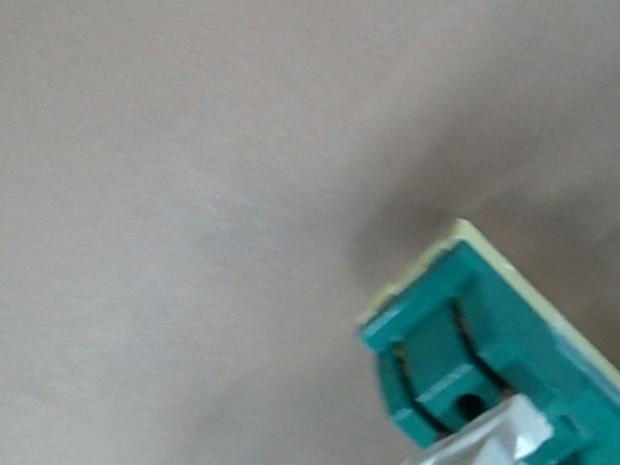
Work out how far the white lever located at (469, 460) is from the point at (569, 64).
Approximately 0.109 meters
Tell me how far into the scene the point at (115, 134) sits, measured from the camera.
Approximately 0.217 meters
Determine the distance from the point at (580, 335) to the switch located at (560, 409).
Approximately 0.041 meters
What distance is the switch located at (560, 409) from the camera at?
Approximately 0.159 meters
